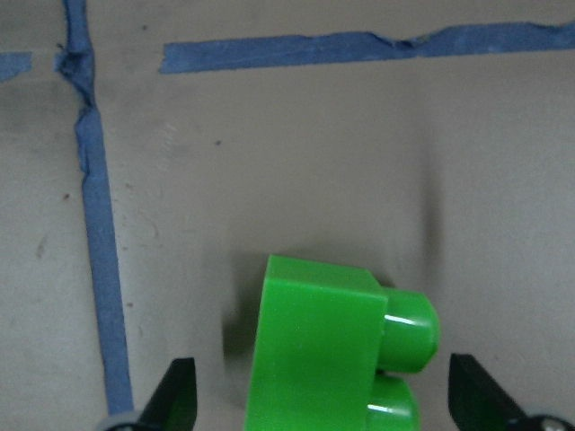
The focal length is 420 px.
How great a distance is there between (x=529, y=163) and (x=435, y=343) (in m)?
0.073

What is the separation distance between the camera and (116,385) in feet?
0.532

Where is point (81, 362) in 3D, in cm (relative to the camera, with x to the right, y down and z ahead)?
(-8.1, 5.7, 16.1)

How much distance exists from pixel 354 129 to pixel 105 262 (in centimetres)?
10.4

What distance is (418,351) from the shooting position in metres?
0.132

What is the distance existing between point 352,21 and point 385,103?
1.19 inches

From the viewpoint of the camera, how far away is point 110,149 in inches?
5.90

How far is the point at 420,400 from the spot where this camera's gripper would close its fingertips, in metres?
0.042

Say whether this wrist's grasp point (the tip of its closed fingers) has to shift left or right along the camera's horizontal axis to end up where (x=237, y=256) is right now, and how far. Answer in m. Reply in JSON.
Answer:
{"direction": "left", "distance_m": 0.031}

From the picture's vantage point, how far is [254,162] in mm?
150

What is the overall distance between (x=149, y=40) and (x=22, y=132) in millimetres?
56

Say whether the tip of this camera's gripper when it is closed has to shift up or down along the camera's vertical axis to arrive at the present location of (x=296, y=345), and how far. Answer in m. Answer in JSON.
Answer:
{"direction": "up", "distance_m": 0.019}

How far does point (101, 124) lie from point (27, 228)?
4.8cm

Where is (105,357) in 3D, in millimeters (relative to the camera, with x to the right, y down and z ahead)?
(-71, 55, 161)

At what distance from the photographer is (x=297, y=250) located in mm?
154

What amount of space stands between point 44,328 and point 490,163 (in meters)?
0.177

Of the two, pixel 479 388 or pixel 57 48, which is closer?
pixel 479 388

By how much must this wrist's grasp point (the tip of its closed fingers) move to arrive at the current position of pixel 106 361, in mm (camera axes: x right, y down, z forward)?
(-82, -1, 1)

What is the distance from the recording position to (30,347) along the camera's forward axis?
0.160m

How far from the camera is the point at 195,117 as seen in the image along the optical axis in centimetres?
14.8

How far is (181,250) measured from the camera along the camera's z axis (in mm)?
155

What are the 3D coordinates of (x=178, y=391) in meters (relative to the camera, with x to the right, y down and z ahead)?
(-0.033, 0.052, 0.123)

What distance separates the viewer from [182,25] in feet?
0.472

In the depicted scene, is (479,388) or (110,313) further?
(110,313)
